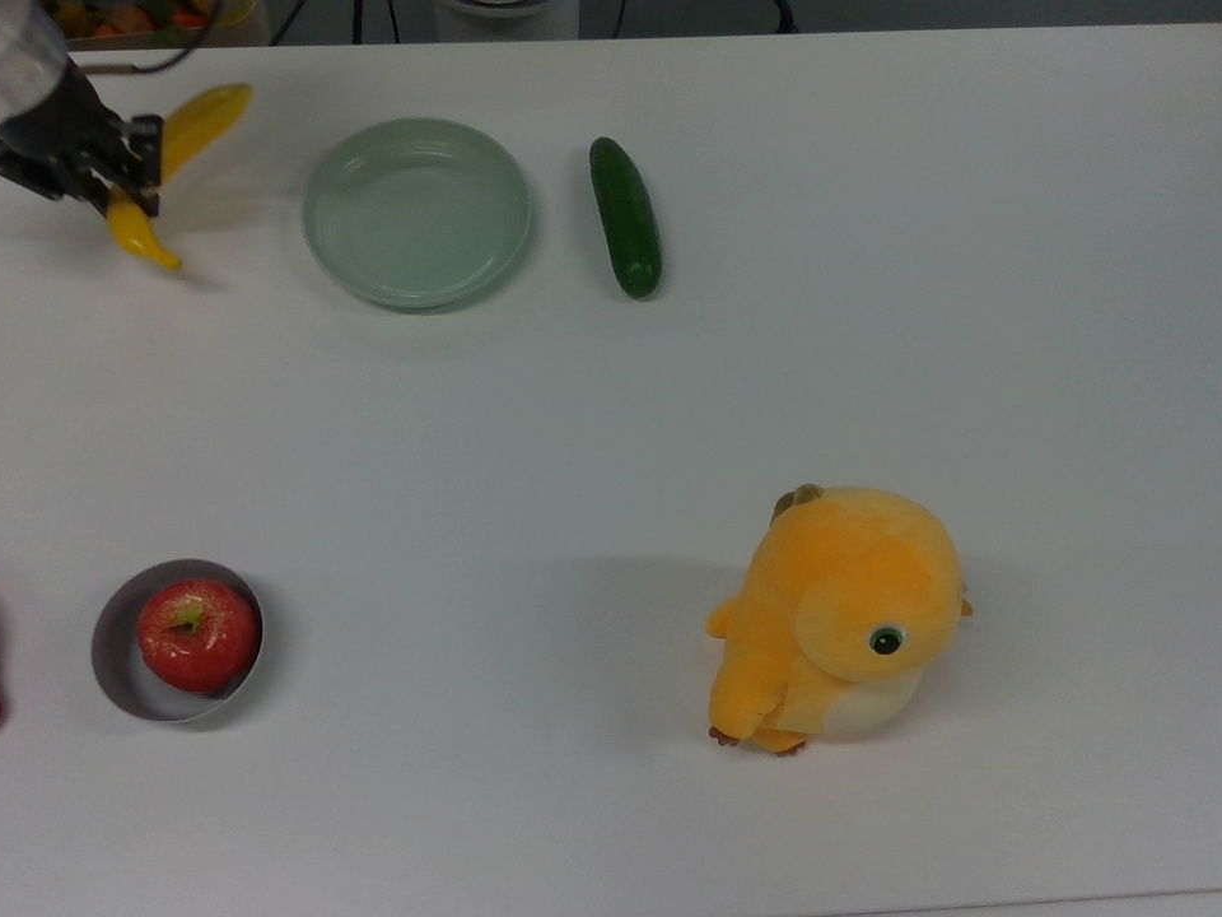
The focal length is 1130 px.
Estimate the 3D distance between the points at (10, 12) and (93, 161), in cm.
15.0
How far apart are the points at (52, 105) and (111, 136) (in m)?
0.062
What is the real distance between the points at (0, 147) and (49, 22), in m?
0.145
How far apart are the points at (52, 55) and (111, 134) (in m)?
0.088
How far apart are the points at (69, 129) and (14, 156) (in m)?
0.091
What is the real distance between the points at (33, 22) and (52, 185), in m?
0.184
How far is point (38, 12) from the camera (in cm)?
73.9
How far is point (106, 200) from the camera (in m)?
0.926
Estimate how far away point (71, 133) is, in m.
0.802
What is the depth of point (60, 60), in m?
0.761
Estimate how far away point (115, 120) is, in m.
0.842
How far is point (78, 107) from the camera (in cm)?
79.8
